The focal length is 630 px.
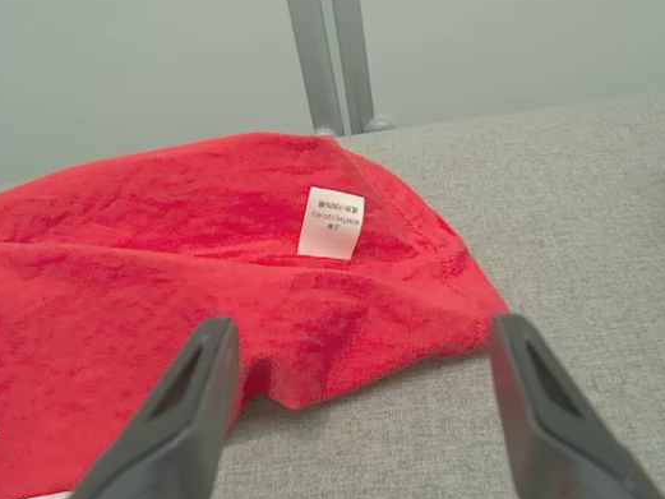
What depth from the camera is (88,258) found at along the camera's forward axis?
0.840ft

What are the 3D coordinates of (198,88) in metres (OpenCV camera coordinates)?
(-0.159, -0.191, 0.761)

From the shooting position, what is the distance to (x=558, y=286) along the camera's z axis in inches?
11.00

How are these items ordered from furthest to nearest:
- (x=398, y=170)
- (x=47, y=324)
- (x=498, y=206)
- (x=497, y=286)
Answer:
(x=398, y=170) → (x=498, y=206) → (x=497, y=286) → (x=47, y=324)

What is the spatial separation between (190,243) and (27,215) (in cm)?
7.3

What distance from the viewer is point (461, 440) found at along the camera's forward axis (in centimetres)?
22.3

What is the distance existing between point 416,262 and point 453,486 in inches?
4.37

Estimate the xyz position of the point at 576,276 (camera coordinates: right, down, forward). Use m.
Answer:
(0.110, 0.012, 0.284)

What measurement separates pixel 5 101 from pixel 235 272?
0.666m

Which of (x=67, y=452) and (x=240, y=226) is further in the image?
(x=240, y=226)

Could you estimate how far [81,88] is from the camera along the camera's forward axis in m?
0.761

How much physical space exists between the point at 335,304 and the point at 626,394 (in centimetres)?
11.3

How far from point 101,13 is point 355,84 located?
296mm

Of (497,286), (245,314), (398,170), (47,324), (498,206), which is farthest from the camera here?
(398,170)

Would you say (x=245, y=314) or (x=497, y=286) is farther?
(x=497, y=286)

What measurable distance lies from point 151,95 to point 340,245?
56.0 cm

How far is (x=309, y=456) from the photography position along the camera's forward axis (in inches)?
8.93

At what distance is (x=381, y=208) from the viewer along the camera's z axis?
11.53 inches

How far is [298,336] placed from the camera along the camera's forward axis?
227mm

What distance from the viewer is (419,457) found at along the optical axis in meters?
0.220

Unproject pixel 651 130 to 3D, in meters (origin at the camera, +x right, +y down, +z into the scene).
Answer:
(0.201, -0.075, 0.396)

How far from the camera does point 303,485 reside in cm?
21.8

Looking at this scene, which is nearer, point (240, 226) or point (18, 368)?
point (18, 368)
